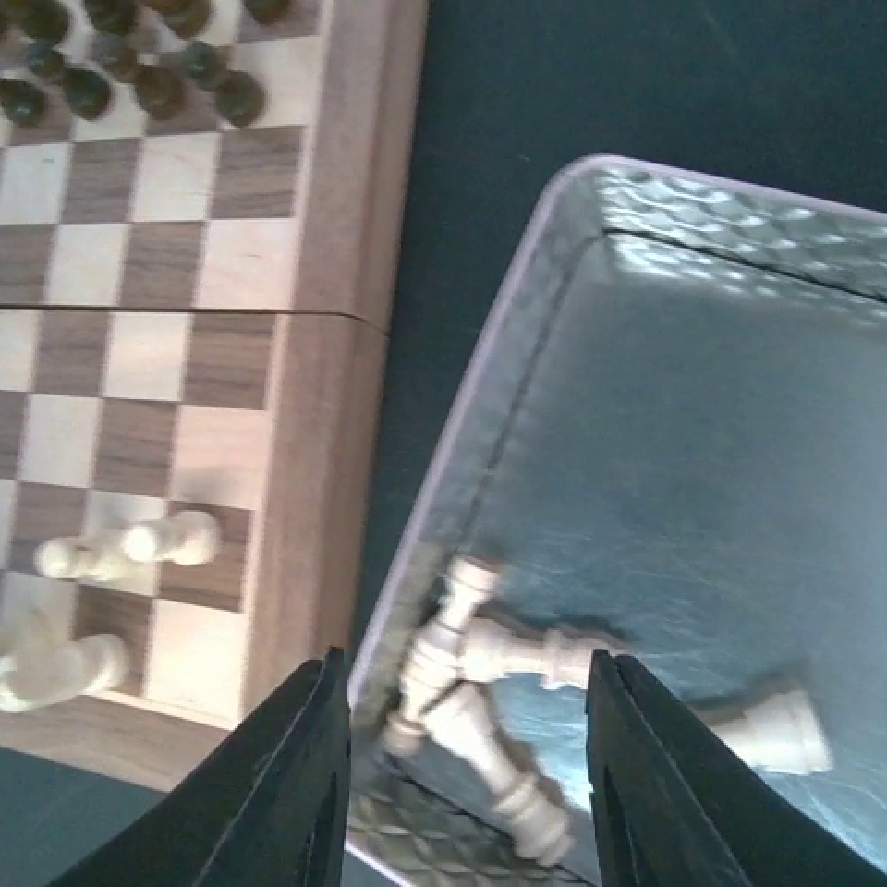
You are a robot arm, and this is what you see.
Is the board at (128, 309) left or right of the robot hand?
Left.
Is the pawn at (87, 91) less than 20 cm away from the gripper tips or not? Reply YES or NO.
NO.
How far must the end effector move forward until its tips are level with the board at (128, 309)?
15.4 cm.
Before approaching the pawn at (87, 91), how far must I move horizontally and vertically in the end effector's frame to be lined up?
Left by 12.5 cm, up by 7.4 cm.
